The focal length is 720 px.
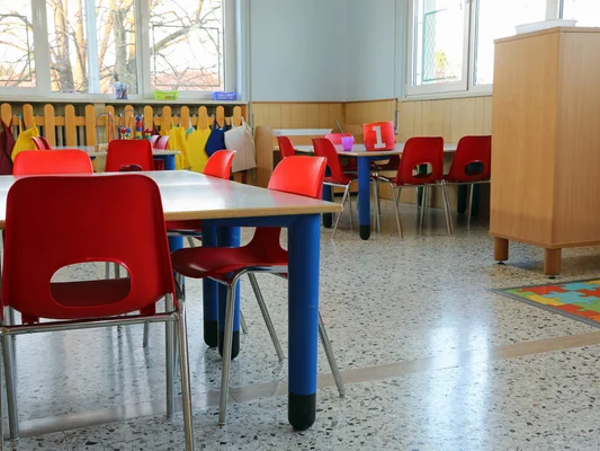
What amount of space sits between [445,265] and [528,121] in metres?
0.96

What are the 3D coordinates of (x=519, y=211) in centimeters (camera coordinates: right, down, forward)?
(123, -8, 405)

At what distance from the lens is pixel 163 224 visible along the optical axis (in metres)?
1.60

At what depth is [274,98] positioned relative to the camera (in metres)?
8.19

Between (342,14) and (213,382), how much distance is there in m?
6.71

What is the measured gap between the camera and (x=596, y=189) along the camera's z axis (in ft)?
12.9

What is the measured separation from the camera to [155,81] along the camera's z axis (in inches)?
306

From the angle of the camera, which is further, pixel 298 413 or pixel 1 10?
pixel 1 10

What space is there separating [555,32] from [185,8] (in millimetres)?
5007

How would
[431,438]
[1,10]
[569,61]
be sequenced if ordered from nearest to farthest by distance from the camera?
[431,438] < [569,61] < [1,10]

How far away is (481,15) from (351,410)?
5.09 meters

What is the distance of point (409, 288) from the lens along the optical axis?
3717mm

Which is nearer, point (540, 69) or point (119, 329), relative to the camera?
point (119, 329)

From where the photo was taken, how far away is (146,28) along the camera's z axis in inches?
300

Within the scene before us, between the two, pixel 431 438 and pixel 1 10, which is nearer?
pixel 431 438

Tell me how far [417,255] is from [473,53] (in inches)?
104

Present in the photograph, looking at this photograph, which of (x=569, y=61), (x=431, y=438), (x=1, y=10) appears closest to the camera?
(x=431, y=438)

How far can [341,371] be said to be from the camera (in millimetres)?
2470

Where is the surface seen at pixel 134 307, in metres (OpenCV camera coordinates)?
(-0.39, 0.19, 1.69)

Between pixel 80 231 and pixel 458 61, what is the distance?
5676 mm

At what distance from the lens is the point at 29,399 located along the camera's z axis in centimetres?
223

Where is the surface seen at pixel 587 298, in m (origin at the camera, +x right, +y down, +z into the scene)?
(1.37, 0.35, 3.44)

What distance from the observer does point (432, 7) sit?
7.04 meters
